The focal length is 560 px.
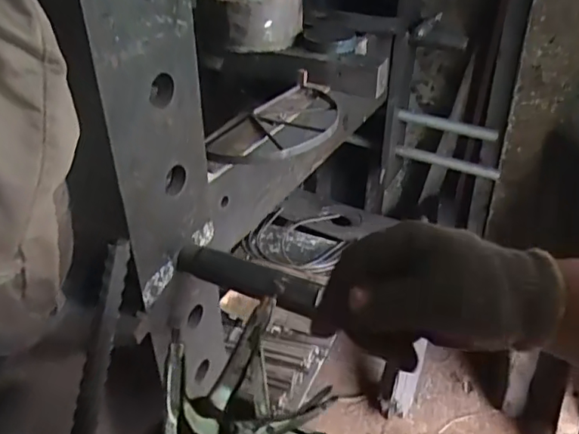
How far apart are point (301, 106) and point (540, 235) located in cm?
102.7

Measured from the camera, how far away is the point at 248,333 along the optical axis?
1.450 feet

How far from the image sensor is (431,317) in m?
0.314

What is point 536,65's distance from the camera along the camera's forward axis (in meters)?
1.232

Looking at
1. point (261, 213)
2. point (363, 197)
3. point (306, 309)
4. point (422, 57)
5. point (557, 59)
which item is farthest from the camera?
point (363, 197)

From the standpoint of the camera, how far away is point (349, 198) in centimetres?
153.9

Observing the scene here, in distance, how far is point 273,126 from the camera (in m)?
0.716

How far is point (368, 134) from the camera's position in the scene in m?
1.307

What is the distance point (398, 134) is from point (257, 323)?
0.944 meters

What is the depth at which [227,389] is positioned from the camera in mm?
440

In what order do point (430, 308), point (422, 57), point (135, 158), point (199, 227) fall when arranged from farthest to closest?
1. point (422, 57)
2. point (199, 227)
3. point (135, 158)
4. point (430, 308)

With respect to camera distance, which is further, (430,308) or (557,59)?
(557,59)

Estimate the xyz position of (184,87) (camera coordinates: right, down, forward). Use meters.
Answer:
(-0.096, -0.119, 0.509)

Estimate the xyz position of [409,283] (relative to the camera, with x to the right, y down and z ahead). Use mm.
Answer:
(67, 37, 311)

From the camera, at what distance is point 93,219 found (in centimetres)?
52.3

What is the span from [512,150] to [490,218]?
0.231 m

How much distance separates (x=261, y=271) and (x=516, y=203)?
43.46 inches

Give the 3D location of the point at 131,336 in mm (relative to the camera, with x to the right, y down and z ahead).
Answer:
(-149, 112, 544)

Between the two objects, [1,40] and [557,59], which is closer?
[1,40]

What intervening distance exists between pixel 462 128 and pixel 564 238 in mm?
537

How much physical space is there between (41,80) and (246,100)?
613mm

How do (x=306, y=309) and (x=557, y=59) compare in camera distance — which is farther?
(x=557, y=59)

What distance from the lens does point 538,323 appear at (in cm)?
32.3
